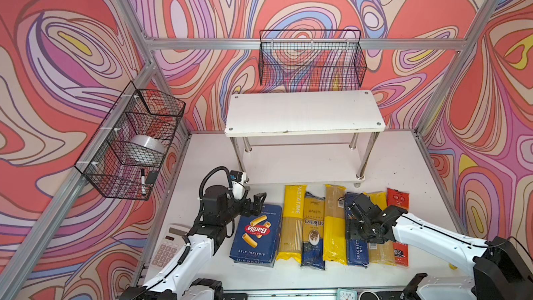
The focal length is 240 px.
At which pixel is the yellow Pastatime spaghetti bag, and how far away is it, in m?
(292, 227), 0.892 m
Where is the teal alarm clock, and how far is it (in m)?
(346, 299), 0.747 m
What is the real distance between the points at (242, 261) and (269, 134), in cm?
41.4
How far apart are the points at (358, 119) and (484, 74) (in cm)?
50.2
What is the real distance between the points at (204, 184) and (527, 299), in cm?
69.0
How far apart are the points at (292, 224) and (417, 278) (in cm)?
42.1
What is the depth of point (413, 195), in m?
1.005
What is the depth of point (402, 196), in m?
0.976
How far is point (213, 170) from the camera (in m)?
0.632
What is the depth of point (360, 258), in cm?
81.6
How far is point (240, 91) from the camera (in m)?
1.107
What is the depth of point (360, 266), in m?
0.814
